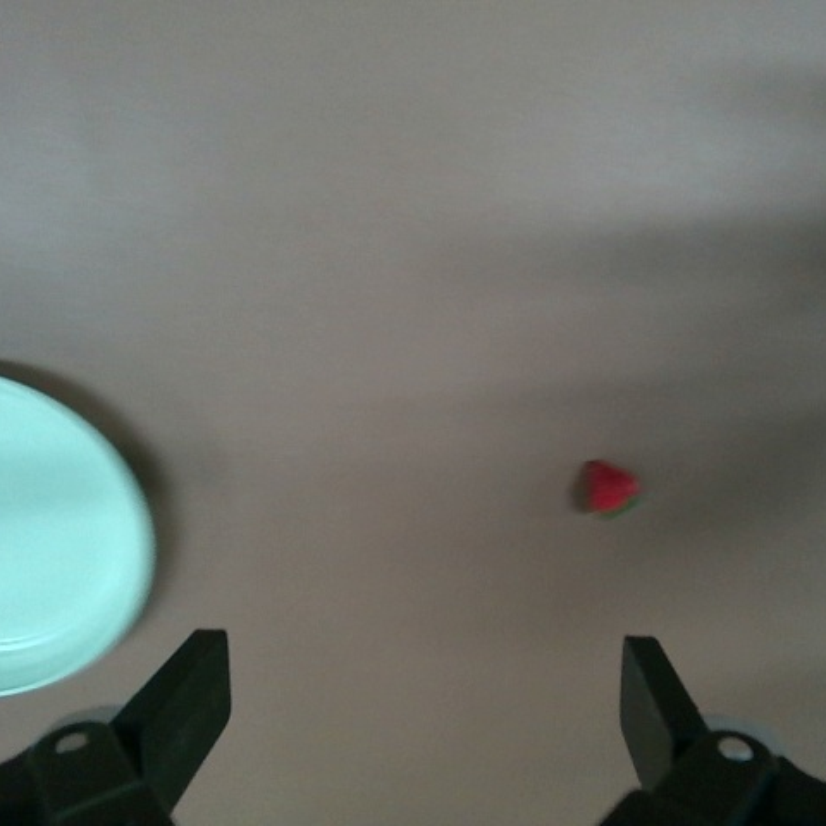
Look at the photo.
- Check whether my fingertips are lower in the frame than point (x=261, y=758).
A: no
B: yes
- A
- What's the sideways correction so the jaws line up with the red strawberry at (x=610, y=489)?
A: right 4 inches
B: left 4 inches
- A
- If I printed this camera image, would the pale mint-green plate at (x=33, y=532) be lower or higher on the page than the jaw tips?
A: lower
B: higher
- B
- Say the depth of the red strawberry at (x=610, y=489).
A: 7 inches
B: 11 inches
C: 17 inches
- C
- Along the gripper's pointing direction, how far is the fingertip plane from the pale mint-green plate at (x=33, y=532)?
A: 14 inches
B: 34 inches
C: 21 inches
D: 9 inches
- D
